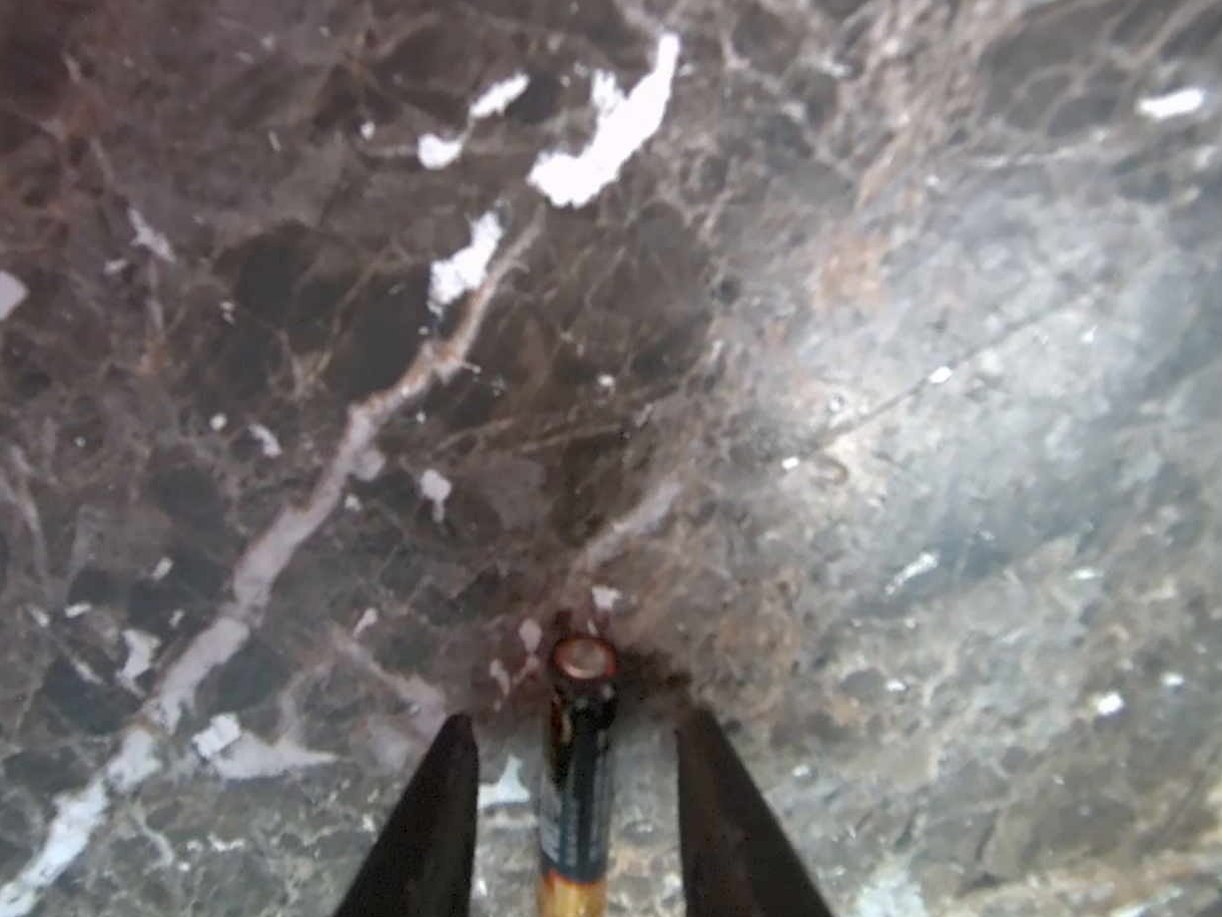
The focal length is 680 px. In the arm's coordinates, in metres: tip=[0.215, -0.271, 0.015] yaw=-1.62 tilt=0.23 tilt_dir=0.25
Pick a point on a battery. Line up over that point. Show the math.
Battery: pixel (582, 665)
Where the gripper would land: (566, 753)
Gap right in the image ≈ 0.002 m
Gap up in the image ≈ 0.015 m
Image right, in the arm's axes = (cos(yaw), sin(yaw)) = (cos(-1.62), sin(-1.62)) = (-0.049, -0.999)
Image up, in the arm's axes = (-sin(yaw), cos(yaw)) = (0.999, -0.049)
Move = gap right × image right + gap up × image up = 0.002 × (-0.049, -0.999) + 0.015 × (0.999, -0.049) = (0.015, -0.003) m
Goal = tip + move = (0.215, -0.271) + (0.015, -0.003) = (0.230, -0.274) m
Distance to move = √(0.015² + (-0.003)²) = 0.015 m
Already lined up (within 0.02 m)? 0.015 < 0.02, so yes
